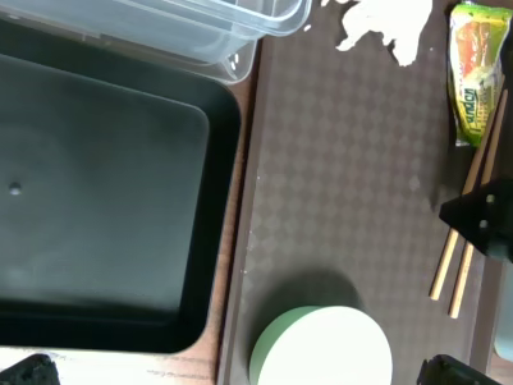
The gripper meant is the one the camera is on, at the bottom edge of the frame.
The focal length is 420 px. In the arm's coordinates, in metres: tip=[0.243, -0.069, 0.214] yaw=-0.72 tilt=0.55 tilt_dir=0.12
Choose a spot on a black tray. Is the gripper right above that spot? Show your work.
Black tray: at (32, 151)
Going straight down, the gripper lands at: (120, 260)
Error right in the picture ≈ -0.056 m
Error up in the picture ≈ 0.075 m
Picture right, in the arm's axes = (cos(yaw), sin(yaw)) = (cos(-0.72), sin(-0.72)) = (0.752, -0.659)
Picture up, in the arm's axes = (-sin(yaw), cos(yaw)) = (0.659, 0.752)
Move = error right · picture right + error up · picture up = -0.056 · (0.752, -0.659) + 0.075 · (0.659, 0.752) = (0.007, 0.093) m
New position = tip + move = (0.243, -0.069) + (0.007, 0.093) = (0.250, 0.024) m
Distance to move = √(0.007² + 0.093²) = 0.093 m
Lined up (within 0.02 m)? 0.093 ≥ 0.02, so no
